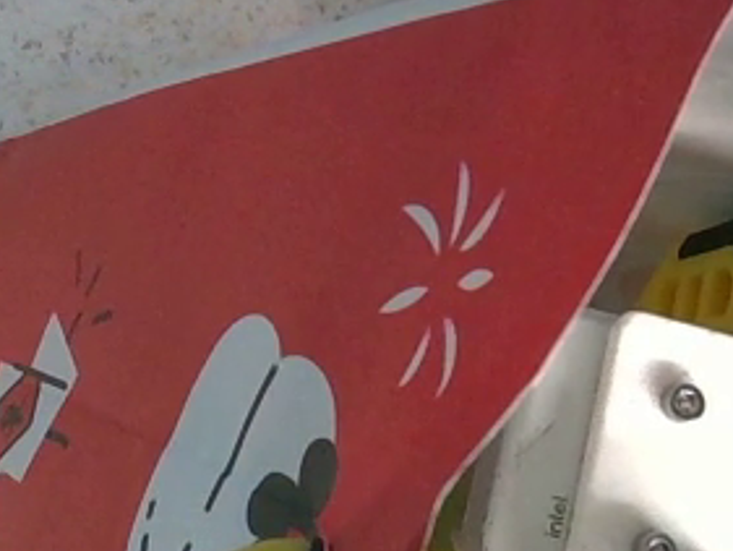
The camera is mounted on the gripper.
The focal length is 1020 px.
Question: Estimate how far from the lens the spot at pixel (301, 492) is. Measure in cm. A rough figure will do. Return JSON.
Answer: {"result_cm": 9}

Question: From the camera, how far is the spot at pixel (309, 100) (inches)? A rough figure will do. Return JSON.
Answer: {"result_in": 4}

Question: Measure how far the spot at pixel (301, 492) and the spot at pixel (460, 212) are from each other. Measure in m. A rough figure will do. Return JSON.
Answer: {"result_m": 0.03}

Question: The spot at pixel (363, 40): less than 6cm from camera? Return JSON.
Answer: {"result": false}

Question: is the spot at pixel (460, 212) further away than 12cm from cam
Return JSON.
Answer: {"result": false}

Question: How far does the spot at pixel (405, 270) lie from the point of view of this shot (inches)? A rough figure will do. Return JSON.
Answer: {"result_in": 4}

